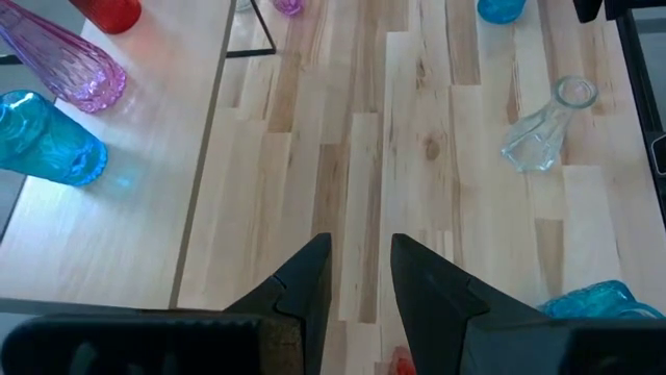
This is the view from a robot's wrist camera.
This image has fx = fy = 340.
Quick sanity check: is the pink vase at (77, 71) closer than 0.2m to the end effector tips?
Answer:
No.
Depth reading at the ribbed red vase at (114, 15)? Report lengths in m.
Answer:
0.389m.
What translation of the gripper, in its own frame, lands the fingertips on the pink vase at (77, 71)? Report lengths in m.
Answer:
Left by 0.272m, up by 0.054m, forward by 0.261m.
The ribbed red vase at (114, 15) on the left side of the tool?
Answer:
Yes.
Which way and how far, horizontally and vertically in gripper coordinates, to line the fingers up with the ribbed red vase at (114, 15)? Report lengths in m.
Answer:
Left by 0.269m, up by 0.115m.
